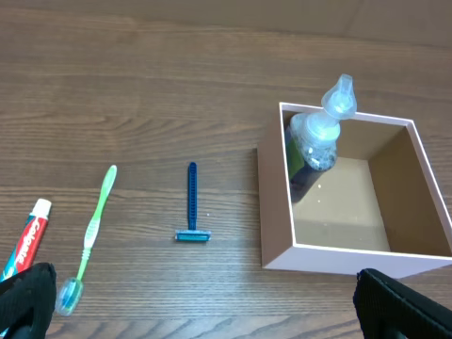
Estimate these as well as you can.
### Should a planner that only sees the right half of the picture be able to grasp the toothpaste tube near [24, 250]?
no

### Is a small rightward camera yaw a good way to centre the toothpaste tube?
no

